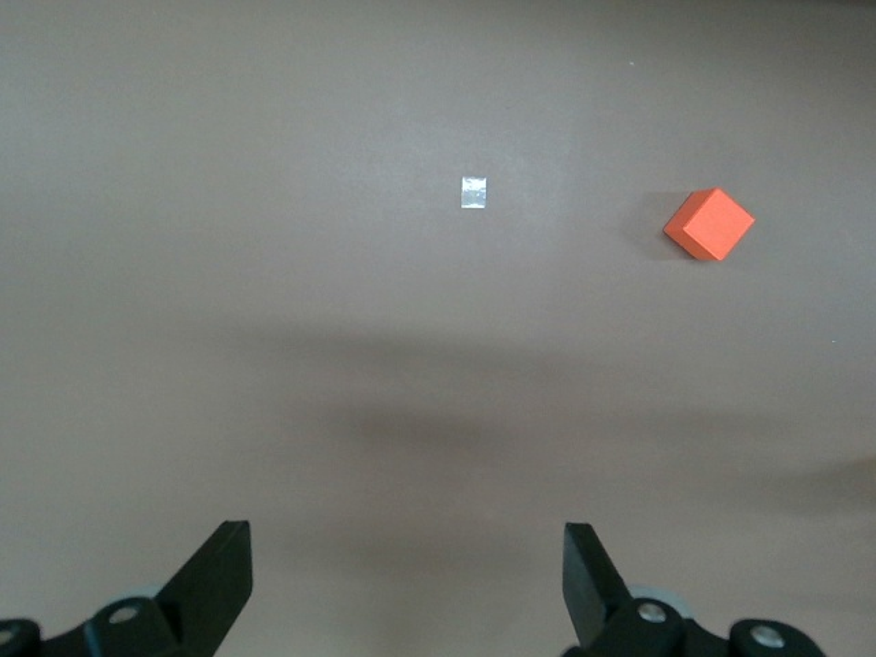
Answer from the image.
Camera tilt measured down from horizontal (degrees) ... 81 degrees
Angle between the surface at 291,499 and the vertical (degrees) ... 90 degrees
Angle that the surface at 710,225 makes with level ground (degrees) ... 2 degrees
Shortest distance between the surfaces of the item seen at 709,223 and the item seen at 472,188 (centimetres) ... 17.5 cm
